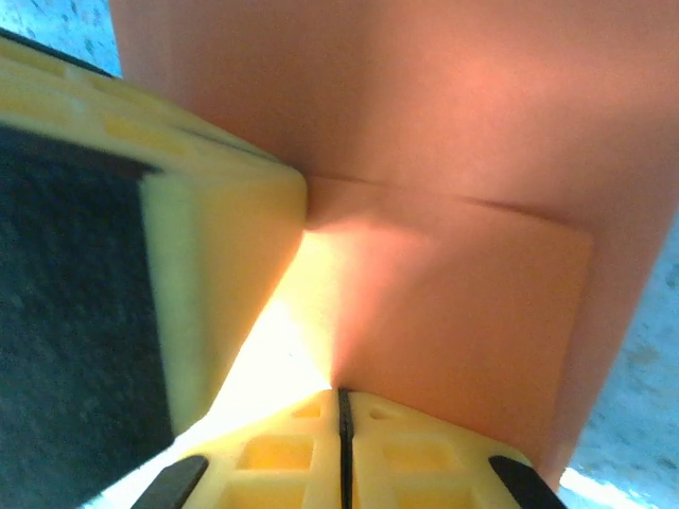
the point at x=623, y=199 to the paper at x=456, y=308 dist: 2.8 centimeters
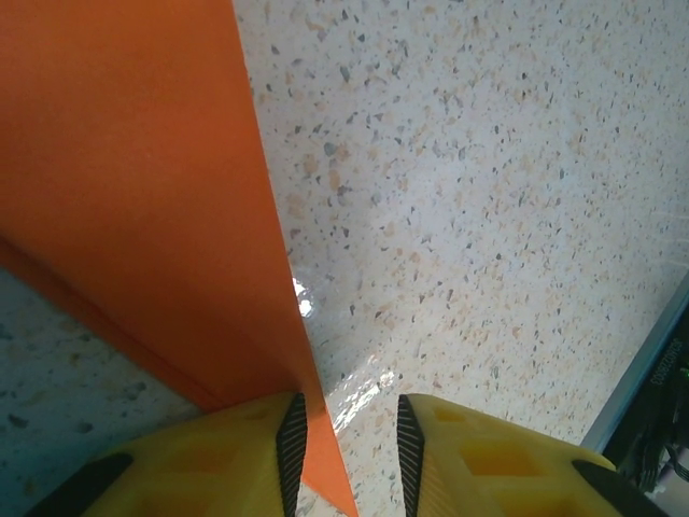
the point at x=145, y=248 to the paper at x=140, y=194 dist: 0.9 centimeters
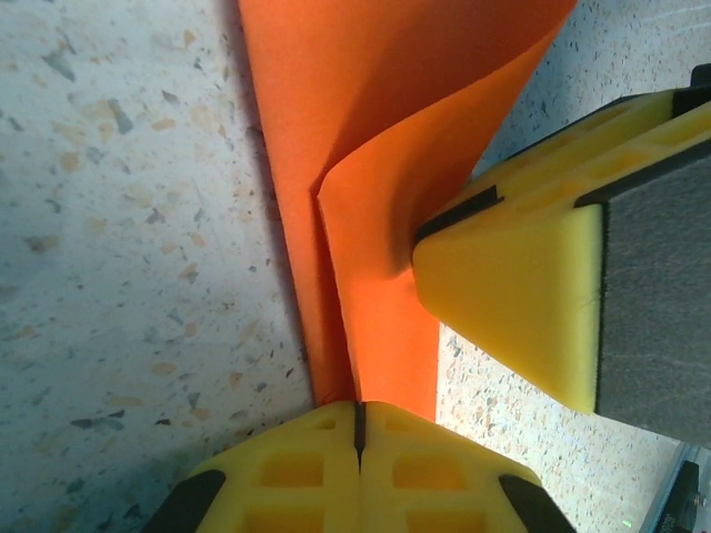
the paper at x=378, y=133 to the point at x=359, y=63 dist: 1.4 centimeters
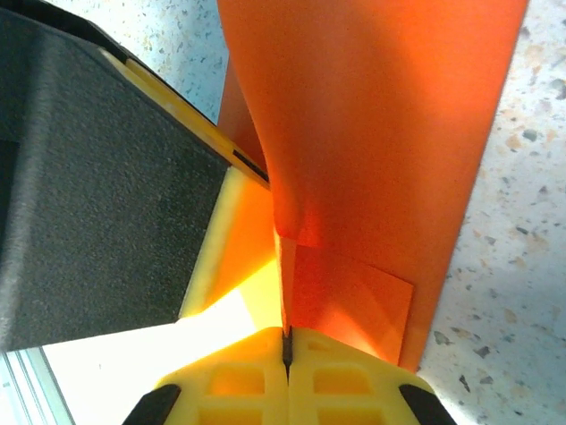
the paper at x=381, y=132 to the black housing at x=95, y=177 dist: 7.1 centimeters
